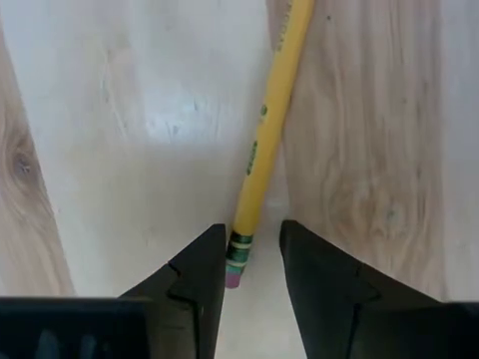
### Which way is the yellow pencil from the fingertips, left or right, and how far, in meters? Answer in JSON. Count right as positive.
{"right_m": 0.004}

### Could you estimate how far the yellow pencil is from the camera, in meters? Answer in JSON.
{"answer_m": 0.084}

